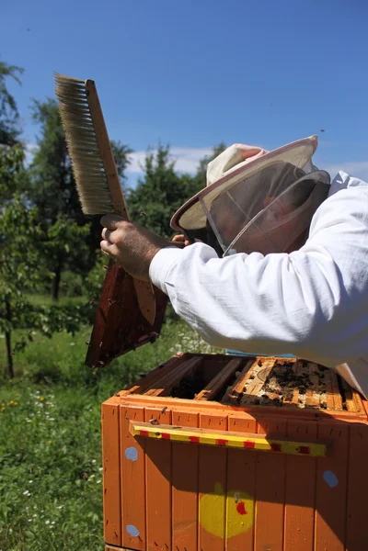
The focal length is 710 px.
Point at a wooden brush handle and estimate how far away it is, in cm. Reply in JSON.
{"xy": [117, 192], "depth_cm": 119.9}
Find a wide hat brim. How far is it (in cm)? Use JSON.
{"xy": [242, 173], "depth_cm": 121.2}
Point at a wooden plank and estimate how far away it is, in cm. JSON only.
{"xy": [230, 440], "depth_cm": 116.5}
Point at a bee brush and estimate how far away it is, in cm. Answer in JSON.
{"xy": [95, 162], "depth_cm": 120.1}
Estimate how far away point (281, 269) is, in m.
0.98
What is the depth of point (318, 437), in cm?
114.7
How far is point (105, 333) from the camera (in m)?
1.37
